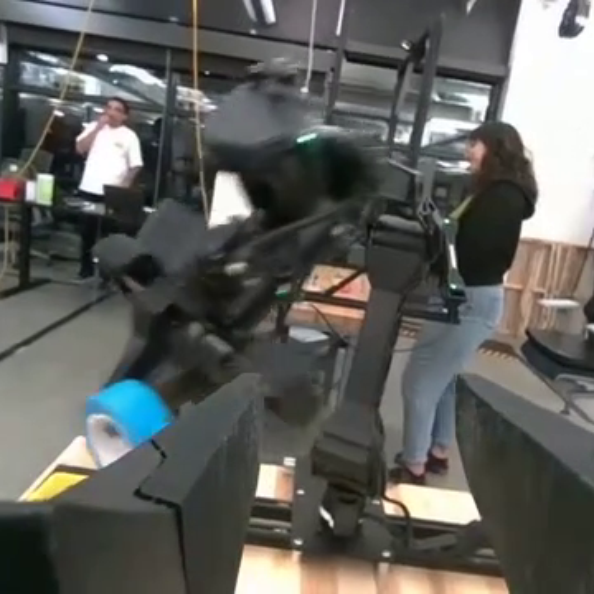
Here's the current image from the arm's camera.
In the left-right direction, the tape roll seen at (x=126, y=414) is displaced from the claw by 0.118m left.
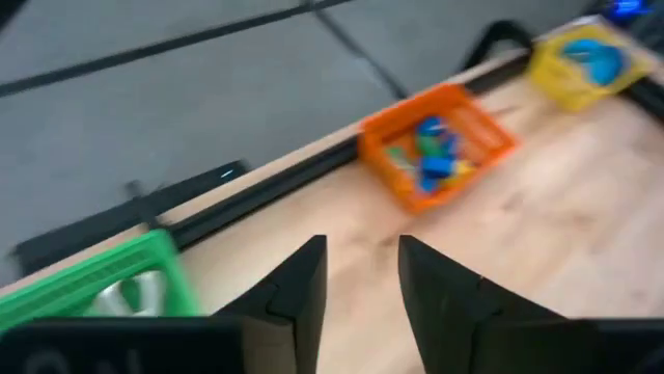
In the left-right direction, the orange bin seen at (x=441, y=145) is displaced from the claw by 0.119m right.
